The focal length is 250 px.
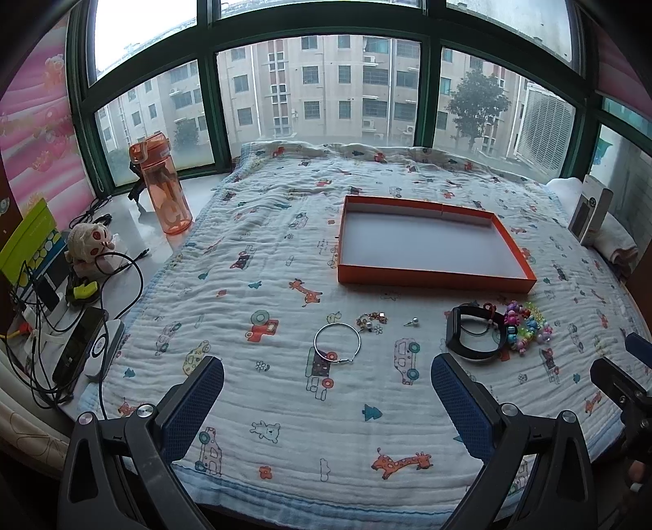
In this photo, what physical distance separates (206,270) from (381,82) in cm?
63.4

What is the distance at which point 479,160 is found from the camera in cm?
61.6

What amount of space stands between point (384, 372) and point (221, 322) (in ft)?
0.64

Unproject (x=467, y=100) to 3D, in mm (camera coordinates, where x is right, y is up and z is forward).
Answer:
(404, 526, 489)

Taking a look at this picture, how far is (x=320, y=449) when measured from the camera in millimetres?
179

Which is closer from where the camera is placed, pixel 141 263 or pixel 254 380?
pixel 254 380

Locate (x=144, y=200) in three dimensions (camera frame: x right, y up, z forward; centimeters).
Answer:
(-59.0, 27.0, 62.1)

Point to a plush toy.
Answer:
[88,243]

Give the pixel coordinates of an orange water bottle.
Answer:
[161,188]

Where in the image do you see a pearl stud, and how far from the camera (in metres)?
(413, 322), 0.274 metres

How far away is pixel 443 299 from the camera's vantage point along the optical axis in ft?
0.97

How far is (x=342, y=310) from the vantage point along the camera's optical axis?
290mm

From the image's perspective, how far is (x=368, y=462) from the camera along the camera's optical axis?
169 millimetres

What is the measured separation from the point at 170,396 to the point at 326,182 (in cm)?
53.2

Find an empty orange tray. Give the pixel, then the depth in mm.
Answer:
(432, 278), 295 mm

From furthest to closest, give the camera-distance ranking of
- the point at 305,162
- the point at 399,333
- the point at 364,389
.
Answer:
the point at 305,162 → the point at 399,333 → the point at 364,389

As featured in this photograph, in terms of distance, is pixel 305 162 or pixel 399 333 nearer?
pixel 399 333

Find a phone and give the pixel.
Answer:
(78, 347)

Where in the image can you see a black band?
(469, 338)

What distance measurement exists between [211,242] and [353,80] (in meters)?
0.56

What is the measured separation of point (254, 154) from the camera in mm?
614

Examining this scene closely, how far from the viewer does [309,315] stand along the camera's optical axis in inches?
11.26

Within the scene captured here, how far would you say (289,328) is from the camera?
0.901 feet
